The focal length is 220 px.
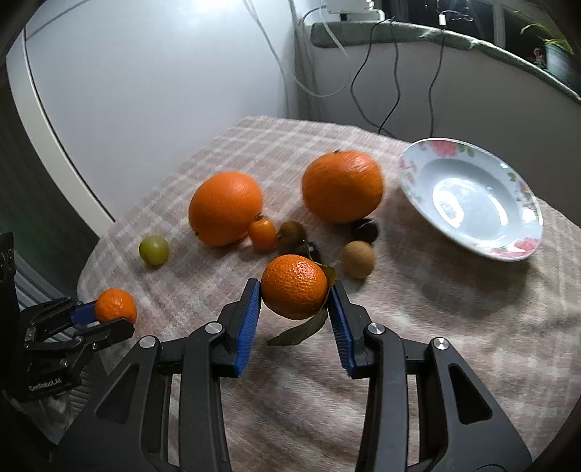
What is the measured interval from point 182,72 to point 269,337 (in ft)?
1.442

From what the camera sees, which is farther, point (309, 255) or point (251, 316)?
point (309, 255)

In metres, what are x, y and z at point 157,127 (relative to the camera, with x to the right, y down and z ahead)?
(-0.239, -0.180, 0.317)

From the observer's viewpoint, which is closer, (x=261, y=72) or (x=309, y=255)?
(x=309, y=255)

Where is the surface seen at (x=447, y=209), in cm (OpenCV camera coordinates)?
(15.5, -2.0, 18.5)

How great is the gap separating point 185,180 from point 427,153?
1.104ft

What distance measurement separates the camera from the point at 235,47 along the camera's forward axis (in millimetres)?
356

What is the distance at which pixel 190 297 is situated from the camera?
17.8cm

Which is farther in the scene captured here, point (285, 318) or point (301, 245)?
point (301, 245)

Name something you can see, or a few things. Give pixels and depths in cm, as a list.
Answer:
- kumquat [262, 232]: 19.0 cm
- pink checked cloth [417, 326]: 13.2 cm
- leafy mandarin [293, 287]: 10.6 cm
- flowered white plate [468, 196]: 19.0 cm
- green fruit [154, 249]: 19.8 cm

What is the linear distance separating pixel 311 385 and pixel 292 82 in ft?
2.193

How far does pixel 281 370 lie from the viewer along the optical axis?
129 mm

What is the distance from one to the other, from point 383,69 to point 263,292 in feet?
1.843

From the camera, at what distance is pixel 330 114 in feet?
1.994

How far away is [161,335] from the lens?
15.5 centimetres

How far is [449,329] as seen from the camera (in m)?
0.122

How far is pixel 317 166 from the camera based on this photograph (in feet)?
0.585

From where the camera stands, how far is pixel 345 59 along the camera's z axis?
0.445m
